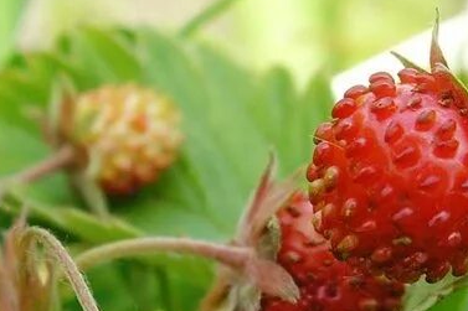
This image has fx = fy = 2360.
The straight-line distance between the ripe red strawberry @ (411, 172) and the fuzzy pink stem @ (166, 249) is 2.7 centimetres.
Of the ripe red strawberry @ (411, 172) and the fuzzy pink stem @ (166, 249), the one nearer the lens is the ripe red strawberry.
